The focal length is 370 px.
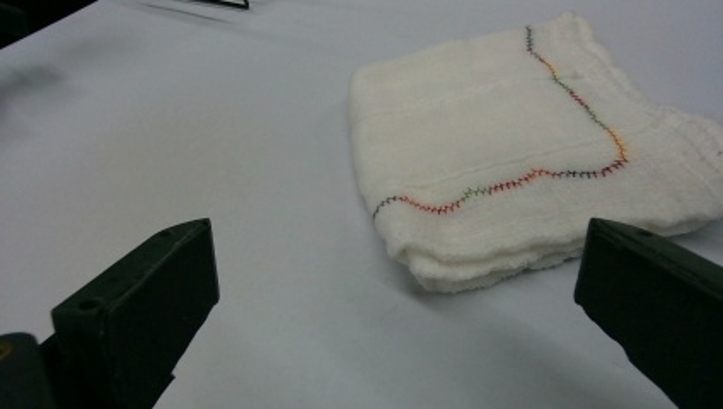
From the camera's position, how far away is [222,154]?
0.744 feet

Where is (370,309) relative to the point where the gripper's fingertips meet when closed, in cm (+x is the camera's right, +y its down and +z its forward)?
(-0.5, 3.4, 3.0)

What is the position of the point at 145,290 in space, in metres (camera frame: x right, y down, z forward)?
(-0.038, 0.015, 0.066)

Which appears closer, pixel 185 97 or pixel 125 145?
pixel 125 145

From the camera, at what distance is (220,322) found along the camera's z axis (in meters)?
0.154

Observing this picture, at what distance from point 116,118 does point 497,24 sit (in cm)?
29.0

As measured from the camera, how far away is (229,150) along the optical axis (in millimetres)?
228

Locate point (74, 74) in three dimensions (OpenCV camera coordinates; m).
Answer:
(-0.284, -0.129, 0.364)

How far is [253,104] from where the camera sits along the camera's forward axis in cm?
25.4

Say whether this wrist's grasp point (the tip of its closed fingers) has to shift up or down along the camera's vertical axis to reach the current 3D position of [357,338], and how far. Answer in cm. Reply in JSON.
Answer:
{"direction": "down", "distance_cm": 4.3}

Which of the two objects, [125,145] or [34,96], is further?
[34,96]

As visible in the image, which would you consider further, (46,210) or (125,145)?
(125,145)

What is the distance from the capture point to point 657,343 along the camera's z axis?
70 mm

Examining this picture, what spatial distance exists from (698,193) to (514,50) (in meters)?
0.116

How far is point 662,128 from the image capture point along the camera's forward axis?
157mm

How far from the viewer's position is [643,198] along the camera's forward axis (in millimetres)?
137

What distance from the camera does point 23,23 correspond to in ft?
1.154

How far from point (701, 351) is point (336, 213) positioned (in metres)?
0.135

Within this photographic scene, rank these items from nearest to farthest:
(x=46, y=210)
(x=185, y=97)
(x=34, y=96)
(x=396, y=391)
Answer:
1. (x=396, y=391)
2. (x=46, y=210)
3. (x=185, y=97)
4. (x=34, y=96)

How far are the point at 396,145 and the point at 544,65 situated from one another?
9.4cm

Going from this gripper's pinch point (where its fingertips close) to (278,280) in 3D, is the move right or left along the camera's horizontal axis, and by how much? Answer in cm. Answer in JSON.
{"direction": "left", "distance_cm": 4.4}

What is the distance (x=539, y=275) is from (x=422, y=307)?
0.148 ft

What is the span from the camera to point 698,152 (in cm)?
14.8

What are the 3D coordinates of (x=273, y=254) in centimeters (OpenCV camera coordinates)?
(-4.0, 2.3, 17.0)

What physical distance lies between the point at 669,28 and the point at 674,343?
222 millimetres

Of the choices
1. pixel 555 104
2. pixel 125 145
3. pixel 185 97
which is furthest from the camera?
pixel 185 97

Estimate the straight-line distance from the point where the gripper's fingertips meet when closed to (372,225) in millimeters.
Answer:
56
